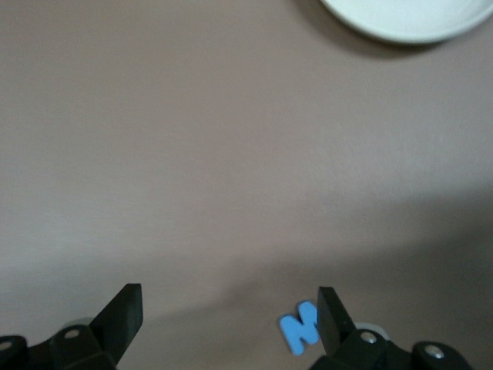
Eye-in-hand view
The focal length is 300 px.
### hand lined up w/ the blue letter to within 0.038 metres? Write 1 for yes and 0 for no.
0

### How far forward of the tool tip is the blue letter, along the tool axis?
0.07 metres

